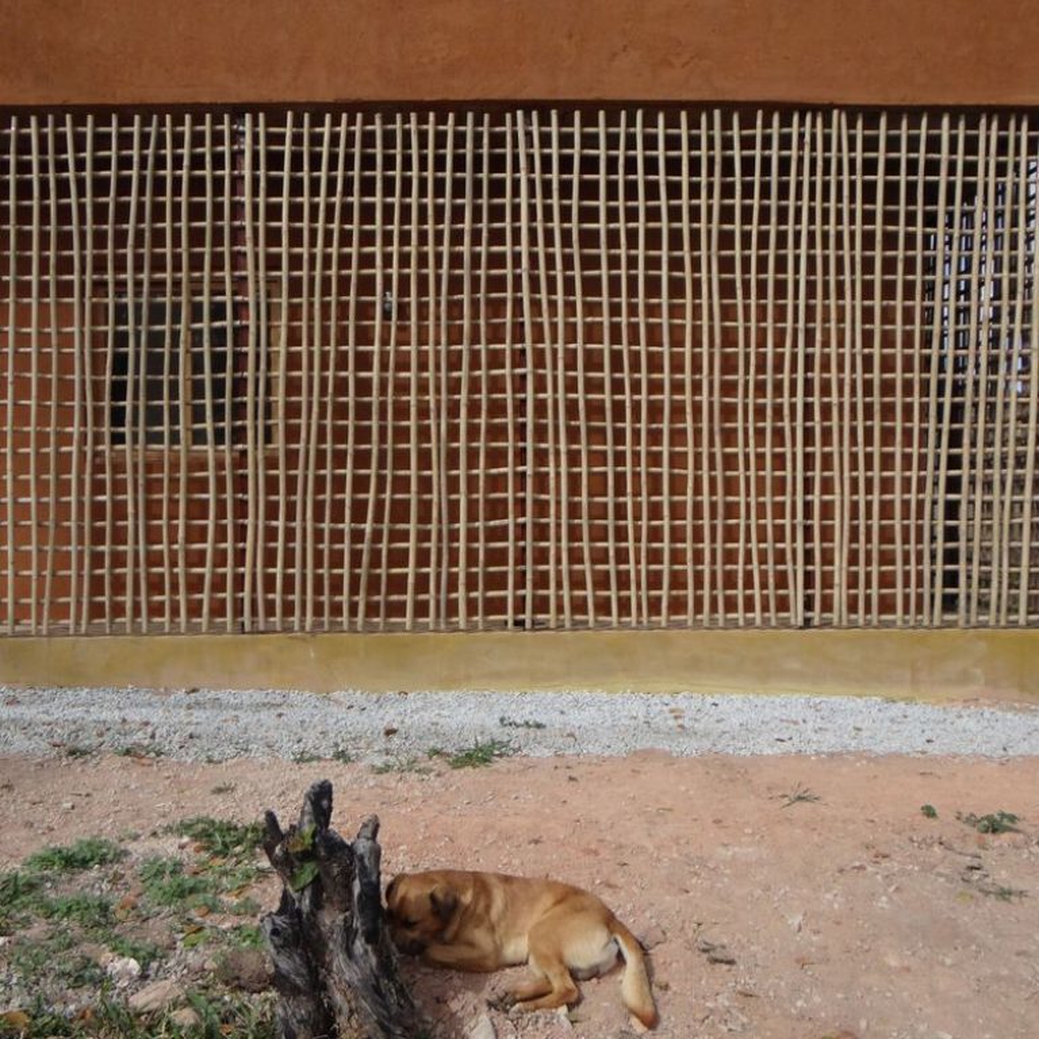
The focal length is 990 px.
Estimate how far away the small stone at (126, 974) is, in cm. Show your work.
Edge pixels: (105, 971), (142, 971)
Actual span ≈ 9.3 cm
Apparent span = 142 - 105 = 37 px
Depth = focal length × actual span / apparent span = 990 × 9.3 / 37 = 248.8 cm
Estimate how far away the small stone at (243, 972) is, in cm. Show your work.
Edge pixels: (215, 972), (272, 972)
Actual span ≈ 14.3 cm
Apparent span = 272 - 215 = 57 px
Depth = focal length × actual span / apparent span = 990 × 14.3 / 57 = 248.4 cm
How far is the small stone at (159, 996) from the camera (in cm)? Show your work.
Edge pixels: (131, 1010), (180, 985)
Actual span ≈ 13.2 cm
Apparent span = √((180 - 131)² + (1010 - 985)²) = 55 px
Depth = focal length × actual span / apparent span = 990 × 13.2 / 55 = 237.6 cm
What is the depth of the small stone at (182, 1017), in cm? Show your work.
Edge pixels: (169, 1017), (199, 1017)
Actual span ≈ 7.0 cm
Apparent span = 199 - 169 = 30 px
Depth = focal length × actual span / apparent span = 990 × 7.0 / 30 = 231.0 cm
